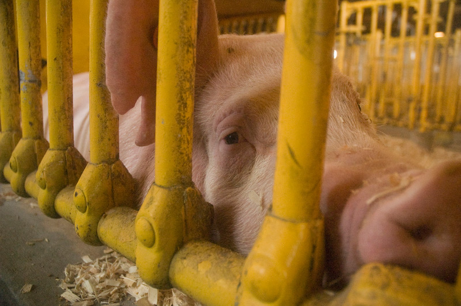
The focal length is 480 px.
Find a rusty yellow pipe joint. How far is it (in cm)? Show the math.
Pixel: (168, 229)
Edge pixels: (143, 278), (190, 186)
Span in the image = √((190 - 143)² + (278 - 186)²) = 103 px
True span ≈ 10.6 cm
Distance from the camera = focal length · true span / span in the image = 480 · 10.6 / 103 = 49.4 cm
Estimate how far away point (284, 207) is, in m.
0.404
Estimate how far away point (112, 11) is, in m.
0.562
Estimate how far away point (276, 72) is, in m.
0.674
